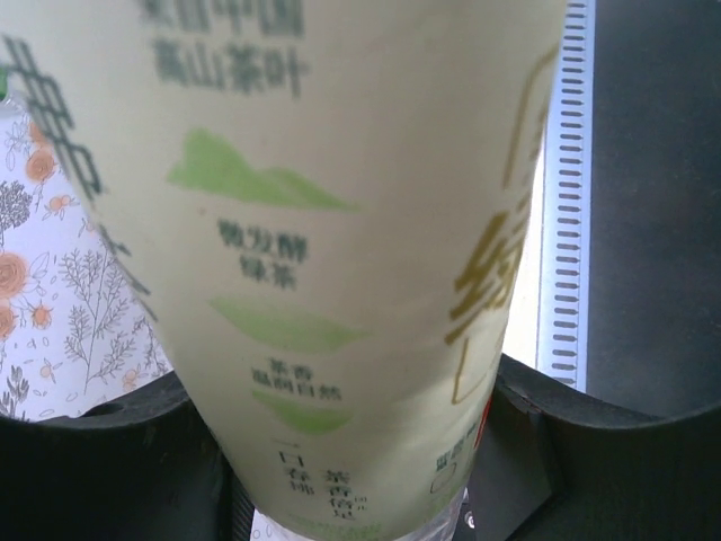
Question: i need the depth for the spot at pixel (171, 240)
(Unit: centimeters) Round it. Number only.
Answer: 5

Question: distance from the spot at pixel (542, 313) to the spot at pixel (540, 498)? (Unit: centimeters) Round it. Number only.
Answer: 32

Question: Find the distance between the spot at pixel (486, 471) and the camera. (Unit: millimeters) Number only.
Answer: 98

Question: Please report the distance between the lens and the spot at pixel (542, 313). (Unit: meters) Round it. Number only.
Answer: 0.36

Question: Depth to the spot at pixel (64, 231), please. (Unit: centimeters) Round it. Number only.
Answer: 40

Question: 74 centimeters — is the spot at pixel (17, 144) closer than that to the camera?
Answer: yes

